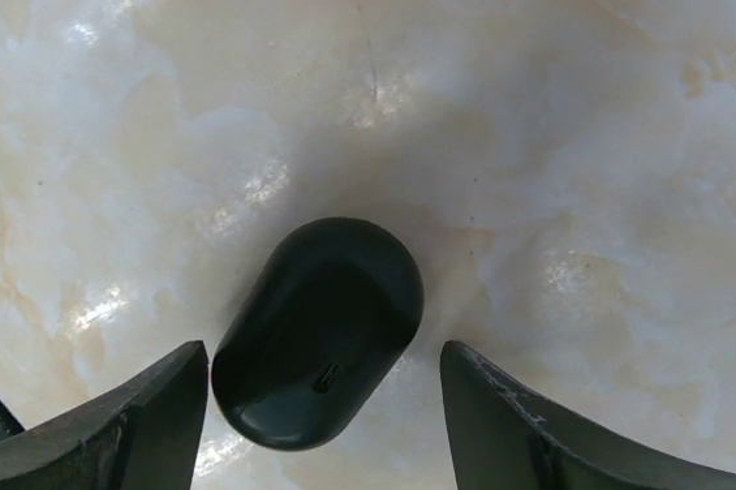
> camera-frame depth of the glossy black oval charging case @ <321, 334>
13.0cm
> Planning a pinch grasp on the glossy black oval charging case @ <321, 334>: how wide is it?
3.8cm
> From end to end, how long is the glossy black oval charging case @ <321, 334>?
6.1cm
